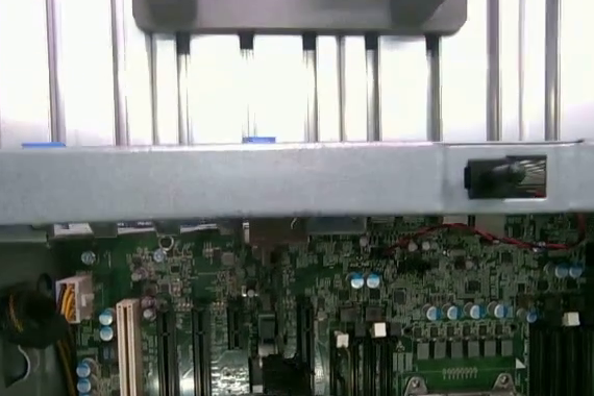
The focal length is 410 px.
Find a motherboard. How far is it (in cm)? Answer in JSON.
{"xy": [413, 311], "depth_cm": 24.7}
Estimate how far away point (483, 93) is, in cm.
26.4
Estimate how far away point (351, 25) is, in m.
0.254
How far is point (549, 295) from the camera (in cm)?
25.0
